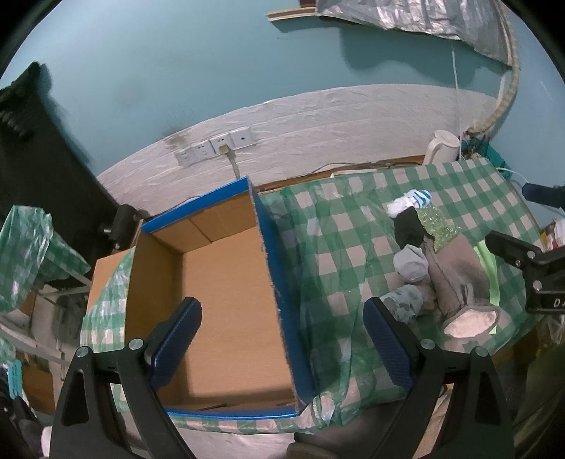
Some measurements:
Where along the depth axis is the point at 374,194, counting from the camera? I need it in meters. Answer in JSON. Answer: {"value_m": 0.383}
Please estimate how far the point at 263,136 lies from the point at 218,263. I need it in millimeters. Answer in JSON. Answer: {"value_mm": 586}
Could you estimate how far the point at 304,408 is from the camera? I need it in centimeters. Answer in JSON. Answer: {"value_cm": 15.4}
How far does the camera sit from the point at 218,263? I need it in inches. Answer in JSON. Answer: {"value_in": 14.8}
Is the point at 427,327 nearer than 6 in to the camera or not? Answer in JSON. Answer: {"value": false}
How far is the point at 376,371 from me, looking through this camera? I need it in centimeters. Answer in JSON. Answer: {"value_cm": 22.1}
